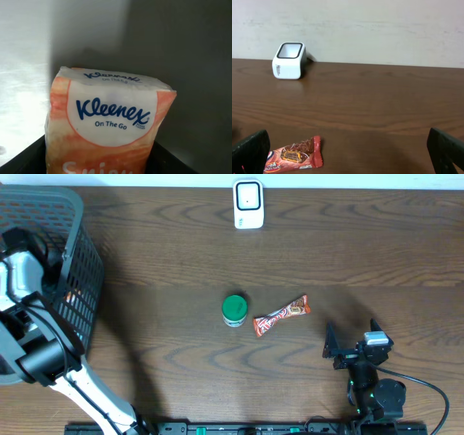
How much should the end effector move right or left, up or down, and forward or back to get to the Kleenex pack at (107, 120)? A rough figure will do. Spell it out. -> six millimetres to the right, thirty-three millimetres up, twenty millimetres back
